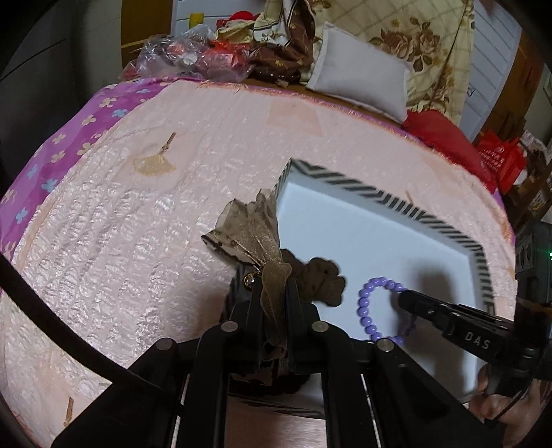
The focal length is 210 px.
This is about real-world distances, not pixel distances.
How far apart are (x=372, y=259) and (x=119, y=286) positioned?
25.2 centimetres

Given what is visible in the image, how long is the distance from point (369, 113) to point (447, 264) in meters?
0.59

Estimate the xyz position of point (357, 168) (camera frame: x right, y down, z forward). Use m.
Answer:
(0.129, -0.100, 0.307)

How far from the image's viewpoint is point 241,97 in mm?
389

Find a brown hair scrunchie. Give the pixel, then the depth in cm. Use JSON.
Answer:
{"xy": [320, 278], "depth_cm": 16.4}

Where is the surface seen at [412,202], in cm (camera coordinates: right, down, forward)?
(22.0, -4.7, 28.9)

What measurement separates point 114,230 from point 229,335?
0.623ft

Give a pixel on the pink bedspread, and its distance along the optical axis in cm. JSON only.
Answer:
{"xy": [144, 241], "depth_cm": 18.0}

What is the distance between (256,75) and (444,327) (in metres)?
0.80

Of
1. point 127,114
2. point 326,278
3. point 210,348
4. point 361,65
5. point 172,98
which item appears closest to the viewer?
point 210,348

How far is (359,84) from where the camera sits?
58.1 centimetres

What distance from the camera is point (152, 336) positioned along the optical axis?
0.440ft

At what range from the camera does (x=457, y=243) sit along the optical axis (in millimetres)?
231

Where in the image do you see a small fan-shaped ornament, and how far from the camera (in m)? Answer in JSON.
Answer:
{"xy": [153, 165], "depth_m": 0.238}

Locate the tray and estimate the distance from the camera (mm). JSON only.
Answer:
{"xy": [445, 225], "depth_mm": 219}

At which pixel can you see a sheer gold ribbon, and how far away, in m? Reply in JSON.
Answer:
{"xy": [255, 231], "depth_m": 0.142}

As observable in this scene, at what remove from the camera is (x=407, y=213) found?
0.23 meters

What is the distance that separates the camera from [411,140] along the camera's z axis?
43.9 centimetres

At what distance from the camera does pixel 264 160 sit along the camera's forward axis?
0.898 feet

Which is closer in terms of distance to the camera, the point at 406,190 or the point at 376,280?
the point at 376,280

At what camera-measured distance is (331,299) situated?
0.17 meters

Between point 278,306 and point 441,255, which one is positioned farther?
point 441,255
